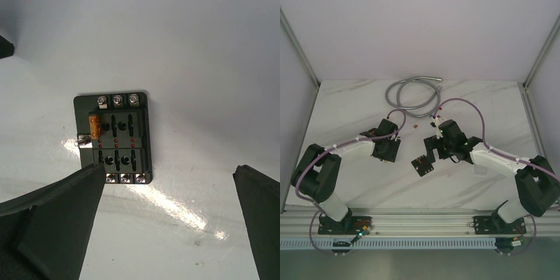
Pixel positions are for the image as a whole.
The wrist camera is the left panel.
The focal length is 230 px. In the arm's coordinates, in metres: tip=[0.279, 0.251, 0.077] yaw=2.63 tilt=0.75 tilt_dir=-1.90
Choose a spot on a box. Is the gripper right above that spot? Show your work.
Box: at (113, 138)
Spot straight below the gripper: (180, 151)
Error right in the picture ~ -0.056 m
Error up in the picture ~ 0.013 m
Picture right, in the arm's axes = (cos(yaw), sin(yaw)) = (cos(2.63), sin(2.63)) = (-0.872, 0.490)
Picture up, in the arm's axes = (-sin(yaw), cos(yaw)) = (-0.490, -0.872)
Move = error right * picture right + error up * picture up = -0.056 * (-0.872, 0.490) + 0.013 * (-0.490, -0.872) = (0.042, -0.039) m
New position = tip + move = (0.279, 0.251) + (0.042, -0.039) = (0.321, 0.212) m
Length of the move = sqrt(0.042**2 + (-0.039)**2) = 0.057 m
Lined up (within 0.02 m)? 0.057 >= 0.02, so no
